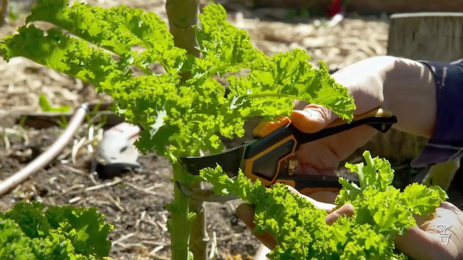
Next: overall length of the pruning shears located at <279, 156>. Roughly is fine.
Somewhere around 0.22 m.

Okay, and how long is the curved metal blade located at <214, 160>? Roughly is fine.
That's around 0.05 m.

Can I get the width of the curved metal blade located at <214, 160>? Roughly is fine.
I'd put it at 0.02 m.

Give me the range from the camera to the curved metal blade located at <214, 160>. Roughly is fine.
0.77 m from the camera.

